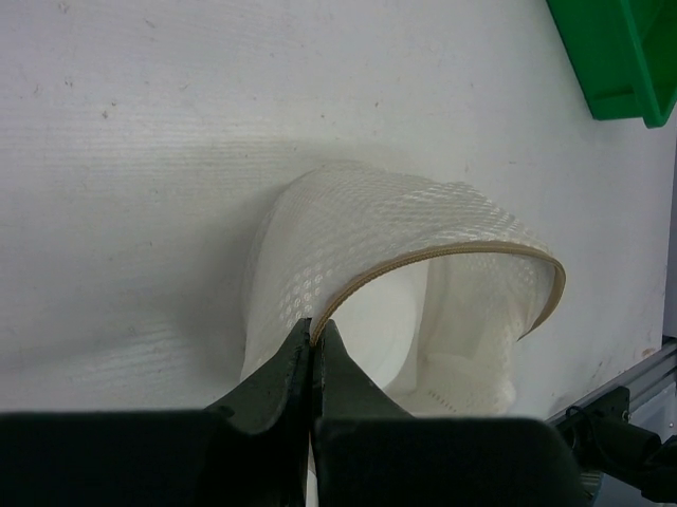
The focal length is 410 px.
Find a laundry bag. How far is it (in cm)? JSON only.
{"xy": [431, 279], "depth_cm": 25.6}
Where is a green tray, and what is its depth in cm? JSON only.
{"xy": [619, 41], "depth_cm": 35.9}
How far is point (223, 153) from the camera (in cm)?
21.9
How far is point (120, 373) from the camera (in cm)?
20.0
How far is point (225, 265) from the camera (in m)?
0.226
